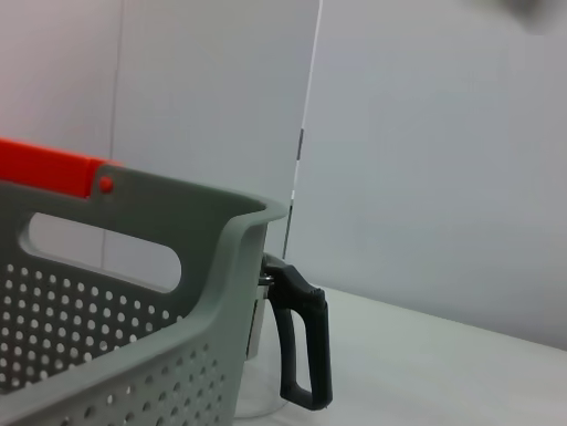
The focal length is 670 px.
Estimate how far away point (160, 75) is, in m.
0.598
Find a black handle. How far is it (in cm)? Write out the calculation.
Position in the image: (290, 292)
Edge pixels: (292, 265), (312, 410)
Span in the image = √((312 - 292)² + (410 - 265)²) = 146 px
True span ≈ 11.0 cm
Distance = focal length · true span / span in the image = 670 · 11.0 / 146 = 50.5 cm
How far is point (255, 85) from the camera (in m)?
0.750
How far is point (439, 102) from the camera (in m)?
0.825
